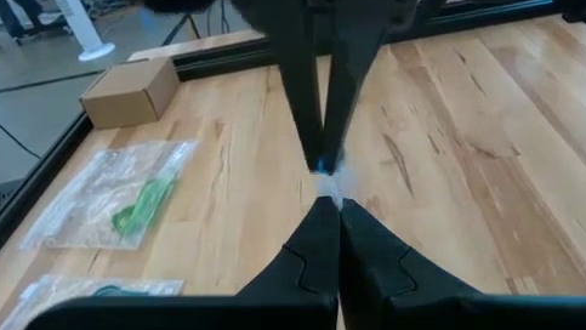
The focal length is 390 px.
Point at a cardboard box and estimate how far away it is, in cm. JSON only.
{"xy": [125, 101], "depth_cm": 54.8}
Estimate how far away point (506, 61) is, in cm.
50.0
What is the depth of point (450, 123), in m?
0.43
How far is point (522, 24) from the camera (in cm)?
56.8
